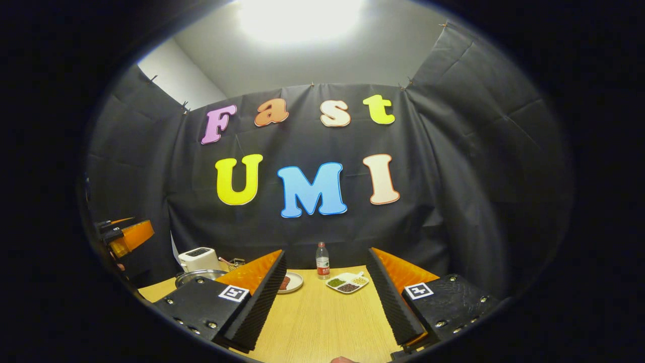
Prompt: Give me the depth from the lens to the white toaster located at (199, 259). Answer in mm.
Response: Estimated at 495 millimetres.

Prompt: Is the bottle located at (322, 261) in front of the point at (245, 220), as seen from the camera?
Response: yep

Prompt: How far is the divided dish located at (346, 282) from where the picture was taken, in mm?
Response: Estimated at 583 millimetres.

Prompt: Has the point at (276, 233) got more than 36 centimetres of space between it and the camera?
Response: yep

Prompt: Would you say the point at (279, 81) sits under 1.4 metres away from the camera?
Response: nope

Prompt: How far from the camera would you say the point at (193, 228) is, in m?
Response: Estimated at 0.756 metres.

